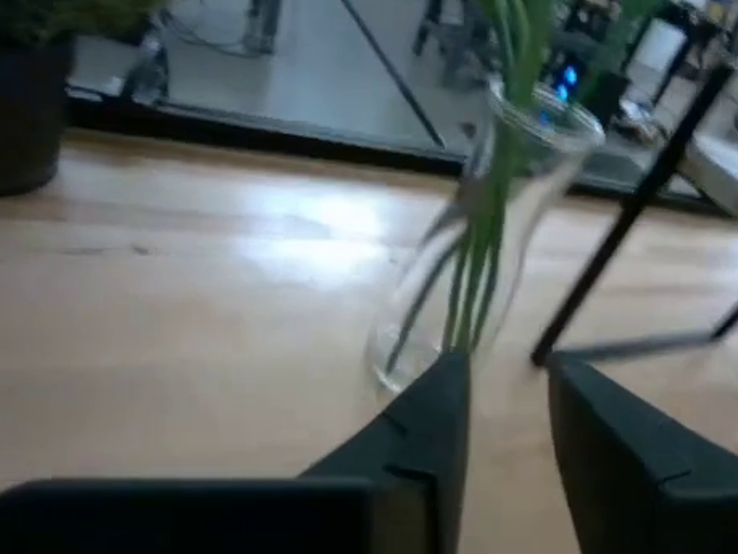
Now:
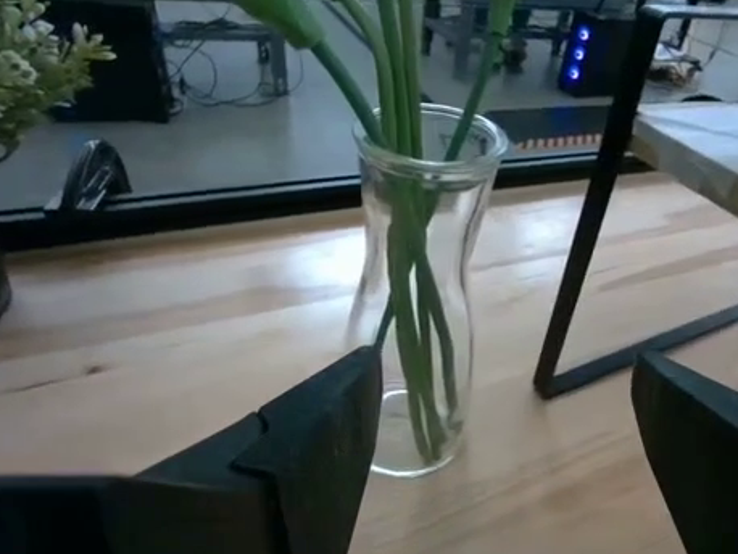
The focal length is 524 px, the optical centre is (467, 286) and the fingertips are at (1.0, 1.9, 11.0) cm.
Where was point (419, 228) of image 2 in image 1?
[507, 184]
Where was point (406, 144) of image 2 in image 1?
[525, 103]
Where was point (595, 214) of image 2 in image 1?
[618, 226]
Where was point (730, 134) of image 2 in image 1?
out of view
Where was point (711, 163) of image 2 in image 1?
out of view
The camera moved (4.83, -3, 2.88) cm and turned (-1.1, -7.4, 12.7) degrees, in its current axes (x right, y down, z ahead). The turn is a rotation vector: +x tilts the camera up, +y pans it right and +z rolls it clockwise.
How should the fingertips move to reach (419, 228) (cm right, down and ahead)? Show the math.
In image 1: (507, 184)
Lens distortion: small
Without the rotation = (507, 184) rotated by (1.1, 7.4, -12.7) degrees = (551, 158)
Disparity in x = 551 − 419 = 132 px
Pixels from centre = 551 − 467 = 84 px
Depth = (focal length × move right − pixels from centre × move ahead) / disparity = (524 × 4.83 − 84 × 2.88) / 132 = (2530.92 − 241.92) / 132 = 2289 / 132 = 17.3 cm
Right of the camera = (x − centre x) × depth / focal length = (419 − 467) × 17.3 / 524 = -1.6 cm
Down from the camera = (y − centre y) × depth / focal length = (228 − 286) × 17.3 / 524 = -1.9 cm
Offset = (right, down, depth) − fingertips = (-1.6, -1.9, 17.3) − (1.0, 1.9, 11.0) = (-2.6, -3.8, 6.3) cm
Would the fingertips close on that exact spot? no
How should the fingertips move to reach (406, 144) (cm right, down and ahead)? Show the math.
In image 1: (525, 103)
Lens distortion: small
Without the rotation = (525, 103) rotated by (1.1, 7.4, -12.7) degrees = (551, 72)
Disparity in x = 551 − 406 = 145 px
Pixels from centre = 551 − 467 = 84 px
Depth = (focal length × move right − pixels from centre × move ahead) / disparity = (524 × 4.83 − 84 × 2.88) / 145 = (2530.92 − 241.92) / 145 = 2289 / 145 = 15.8 cm
Right of the camera = (x − centre x) × depth / focal length = (406 − 467) × 15.8 / 524 = -1.8 cm
Down from the camera = (y − centre y) × depth / focal length = (144 − 286) × 15.8 / 524 = -4.3 cm
Offset = (right, down, depth) − fingertips = (-1.8, -4.3, 15.8) − (1.0, 1.9, 11.0) = (-2.8, -6.2, 4.8) cm
Would the fingertips close on that exact spot? no
